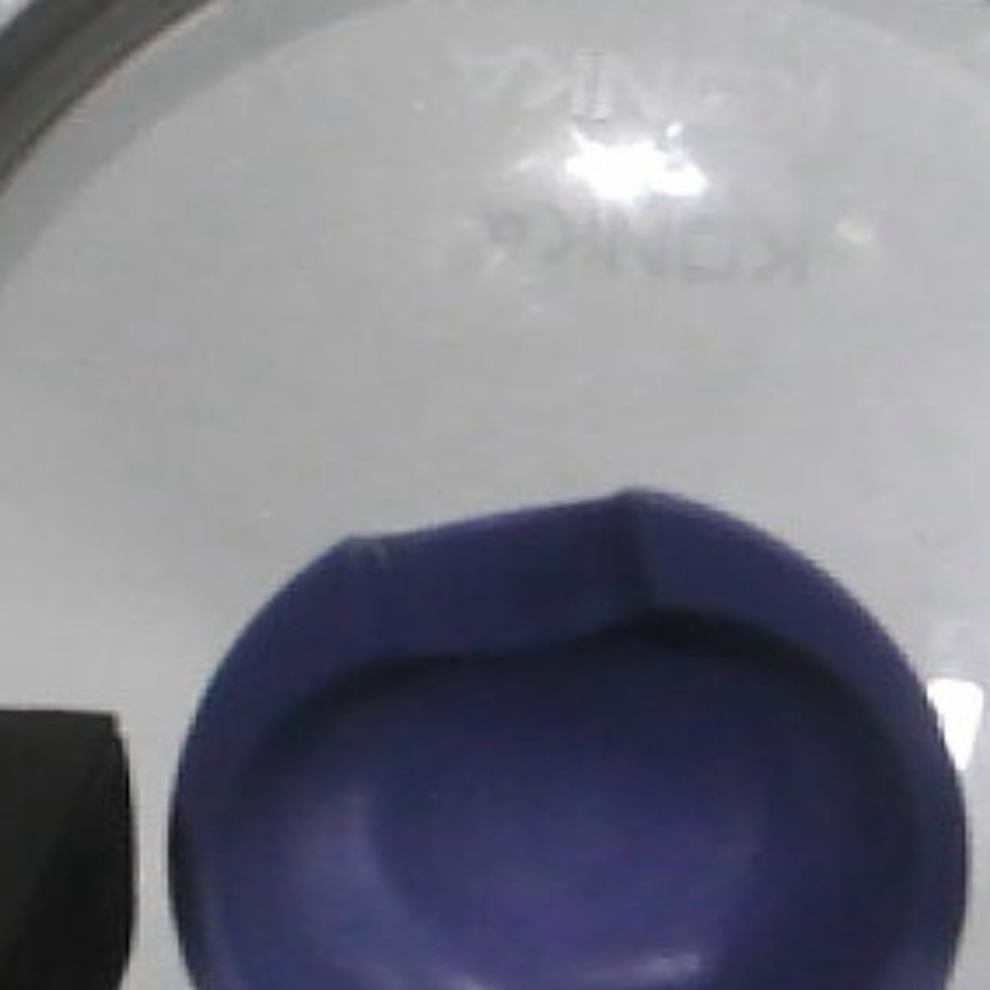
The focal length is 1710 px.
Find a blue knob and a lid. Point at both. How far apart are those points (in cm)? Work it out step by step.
Blue knob: pixel (571, 851), depth: about 14.0 cm
Lid: pixel (613, 589), depth: about 13.4 cm
Gap in the image plane: about 2.2 cm
Depth gap = 14.0 - 13.4 = 0.6 cm
Total distance = sqrt(gap in the image plane^2 + depth gap^2) = sqrt(2.2^2 + 0.6^2) = 2.3 cm
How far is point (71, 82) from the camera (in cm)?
18.2
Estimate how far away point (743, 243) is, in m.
0.182
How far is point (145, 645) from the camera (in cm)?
19.3
